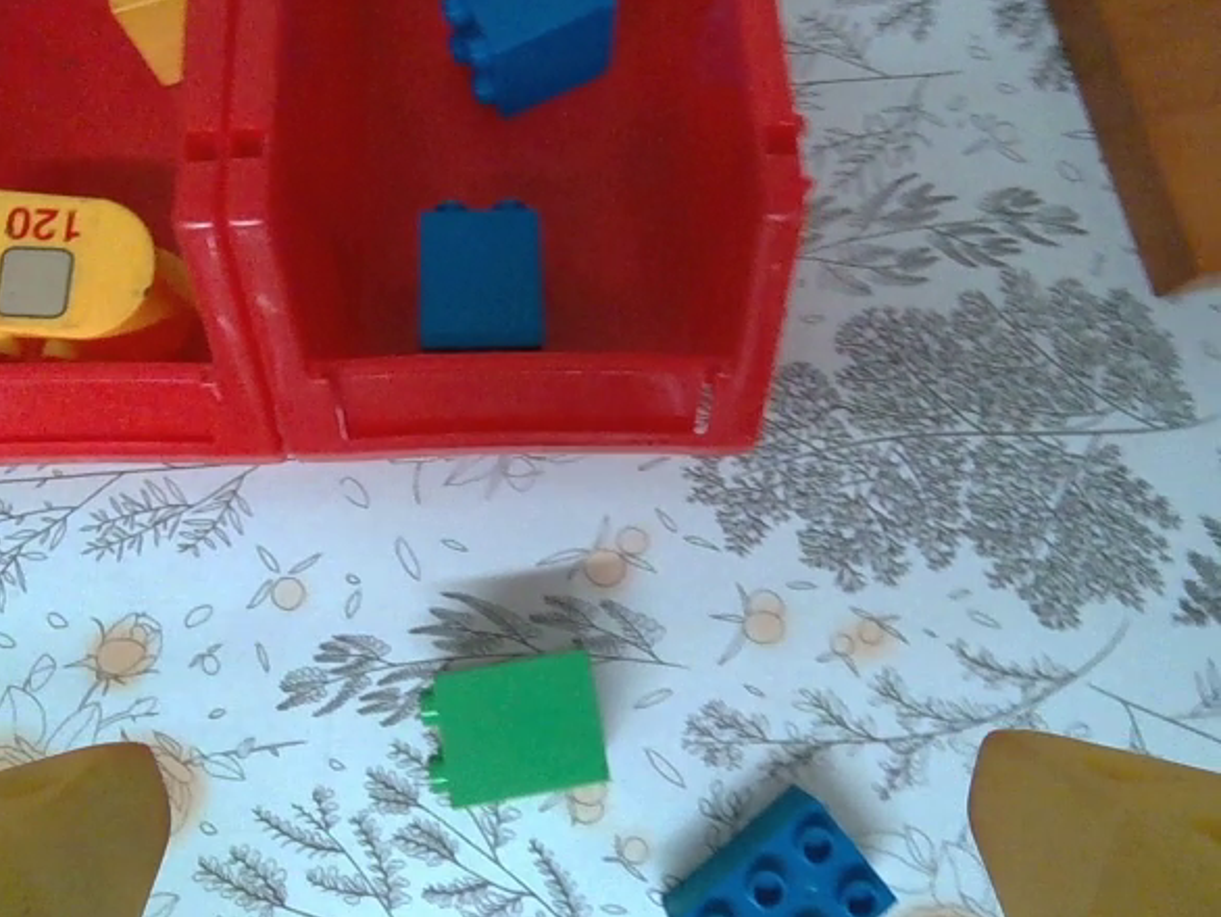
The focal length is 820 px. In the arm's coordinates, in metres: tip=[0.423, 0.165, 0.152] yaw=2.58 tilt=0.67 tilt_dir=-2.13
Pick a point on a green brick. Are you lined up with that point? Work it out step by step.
Green brick: at (519, 722)
Going straight down, the gripper lands at: (567, 718)
Gap right in the image ≈ -0.012 m
Gap up in the image ≈ 0.000 m
Image right, in the arm's axes = (cos(yaw), sin(yaw)) = (cos(2.58), sin(2.58)) = (-0.846, 0.533)
Image up, in the arm's axes = (-sin(yaw), cos(yaw)) = (-0.533, -0.846)
Move = gap right * image right + gap up * image up = -0.012 * (-0.846, 0.533) + 0.000 * (-0.533, -0.846) = (0.010, -0.006) m
Target = tip + move = (0.423, 0.165) + (0.010, -0.006) = (0.433, 0.159) m
Distance to move = sqrt(0.010^2 + (-0.006)^2) = 0.012 m
Lined up (within 0.02 m)? 0.012 < 0.02, so yes
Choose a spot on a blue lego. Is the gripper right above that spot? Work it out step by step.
Blue lego: at (482, 294)
Going straight down, the gripper lands at: (567, 718)
Gap right in the image ≈ -0.019 m
Gap up in the image ≈ 0.106 m
Image right, in the arm's axes = (cos(yaw), sin(yaw)) = (cos(2.58), sin(2.58)) = (-0.846, 0.533)
Image up, in the arm's axes = (-sin(yaw), cos(yaw)) = (-0.533, -0.846)
Move = gap right * image right + gap up * image up = -0.019 * (-0.846, 0.533) + 0.106 * (-0.533, -0.846) = (-0.040, -0.100) m
Target = tip + move = (0.423, 0.165) + (-0.040, -0.100) = (0.383, 0.065) m
Distance to move = sqrt((-0.040)^2 + (-0.100)^2) = 0.108 m
Lined up (within 0.02 m)? 0.108 >= 0.02, so no
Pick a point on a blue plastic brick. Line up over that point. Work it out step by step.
Blue plastic brick: at (534, 32)
Going straight down, the gripper lands at: (567, 718)
Gap right in the image ≈ -0.005 m
Gap up in the image ≈ 0.185 m
Image right, in the arm's axes = (cos(yaw), sin(yaw)) = (cos(2.58), sin(2.58)) = (-0.846, 0.533)
Image up, in the arm's axes = (-sin(yaw), cos(yaw)) = (-0.533, -0.846)
Move = gap right * image right + gap up * image up = -0.005 * (-0.846, 0.533) + 0.185 * (-0.533, -0.846) = (-0.094, -0.159) m
Target = tip + move = (0.423, 0.165) + (-0.094, -0.159) = (0.329, 0.006) m
Distance to move = sqrt((-0.094)^2 + (-0.159)^2) = 0.185 m
Lined up to begin with (within 0.02 m)? 0.185 >= 0.02, so no
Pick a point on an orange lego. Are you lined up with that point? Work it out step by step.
Orange lego: at (159, 7)
Going straight down, the gripper lands at: (567, 718)
Gap right in the image ≈ -0.110 m
Gap up in the image ≈ 0.194 m
Image right, in the arm's axes = (cos(yaw), sin(yaw)) = (cos(2.58), sin(2.58)) = (-0.846, 0.533)
Image up, in the arm's axes = (-sin(yaw), cos(yaw)) = (-0.533, -0.846)
Move = gap right * image right + gap up * image up = -0.110 * (-0.846, 0.533) + 0.194 * (-0.533, -0.846) = (-0.010, -0.223) m
Target = tip + move = (0.423, 0.165) + (-0.010, -0.223) = (0.413, -0.058) m
Distance to move = sqrt((-0.010)^2 + (-0.223)^2) = 0.223 m
Lined up (within 0.02 m)? 0.223 >= 0.02, so no
